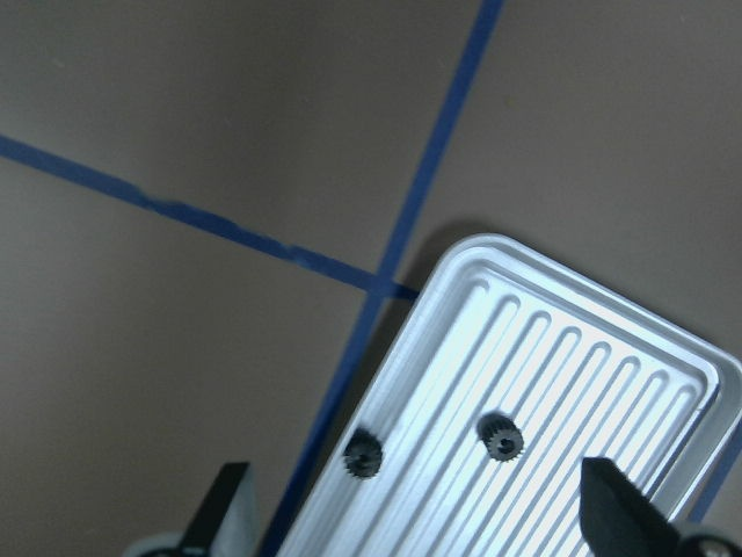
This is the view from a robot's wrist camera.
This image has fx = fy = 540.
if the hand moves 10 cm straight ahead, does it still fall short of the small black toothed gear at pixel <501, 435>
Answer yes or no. Yes
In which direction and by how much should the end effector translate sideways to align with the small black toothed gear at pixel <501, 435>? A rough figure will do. Right by 2 in
